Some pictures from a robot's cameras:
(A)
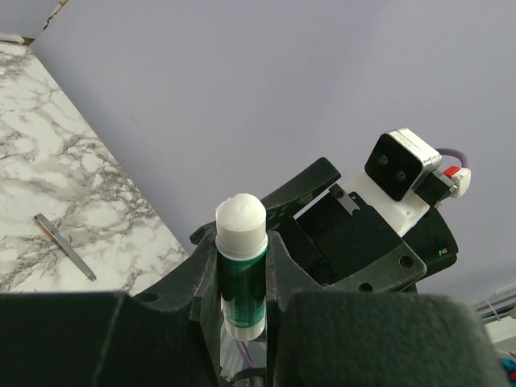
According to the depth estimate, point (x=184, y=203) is 76 cm from the camera.
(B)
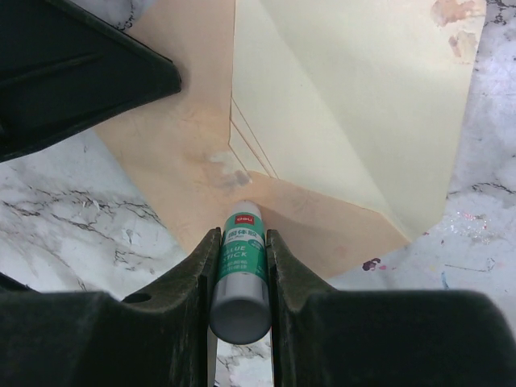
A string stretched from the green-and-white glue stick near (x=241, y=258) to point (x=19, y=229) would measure 20 cm.
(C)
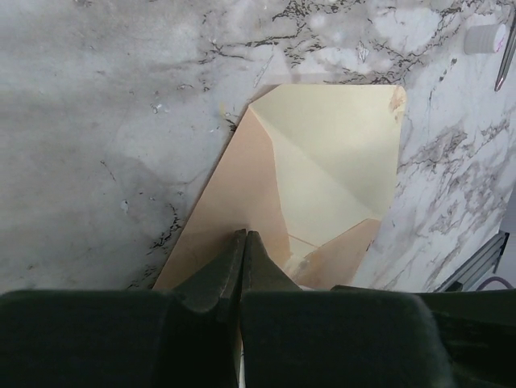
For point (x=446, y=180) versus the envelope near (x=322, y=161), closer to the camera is the envelope near (x=322, y=161).
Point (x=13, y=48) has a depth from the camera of 8 cm.
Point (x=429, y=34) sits 21 cm from the camera.
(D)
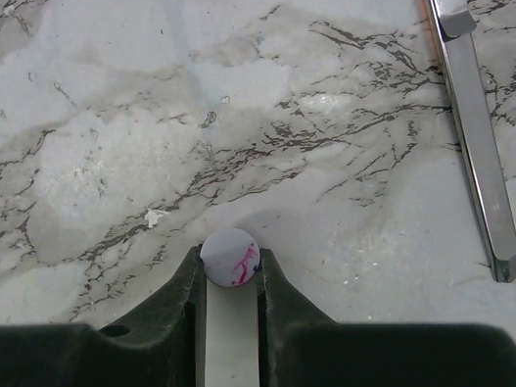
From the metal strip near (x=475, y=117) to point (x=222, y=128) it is 9 cm.
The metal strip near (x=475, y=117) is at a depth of 14 cm.
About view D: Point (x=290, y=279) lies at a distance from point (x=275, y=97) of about 7 cm.
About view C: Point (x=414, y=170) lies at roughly 26 cm from the camera.
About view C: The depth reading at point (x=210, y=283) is 9 cm.
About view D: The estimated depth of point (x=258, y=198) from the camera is 15 cm.
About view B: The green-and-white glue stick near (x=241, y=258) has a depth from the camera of 11 cm.
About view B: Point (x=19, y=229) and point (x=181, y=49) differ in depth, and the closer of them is point (x=181, y=49).
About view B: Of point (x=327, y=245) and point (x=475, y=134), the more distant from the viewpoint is point (x=327, y=245).
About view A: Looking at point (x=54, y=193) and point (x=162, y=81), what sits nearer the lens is point (x=54, y=193).
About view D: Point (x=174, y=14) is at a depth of 14 cm.
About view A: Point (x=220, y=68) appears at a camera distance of 64 cm.
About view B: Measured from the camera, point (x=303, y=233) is 17 cm away.
